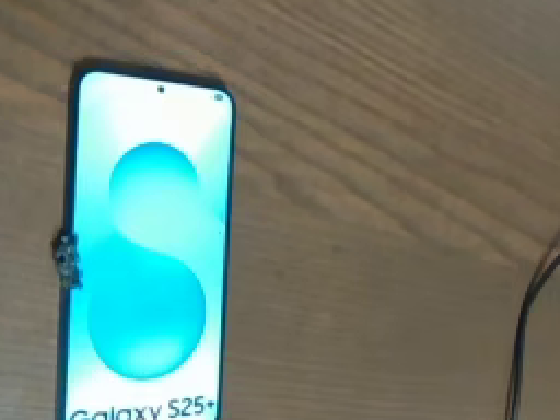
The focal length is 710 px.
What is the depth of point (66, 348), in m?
0.287
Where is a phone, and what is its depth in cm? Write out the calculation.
Position in the image: (147, 202)
Opposite edges: (61, 254), (225, 262)
Size in pixels = sqrt((225 - 61)^2 + (262 - 254)^2) = 164 px
True size ≈ 7.4 cm
Distance from the camera = focal length * true size / size in pixels = 710 * 7.4 / 164 = 32.0 cm
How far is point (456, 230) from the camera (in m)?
0.434
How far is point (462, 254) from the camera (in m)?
0.438
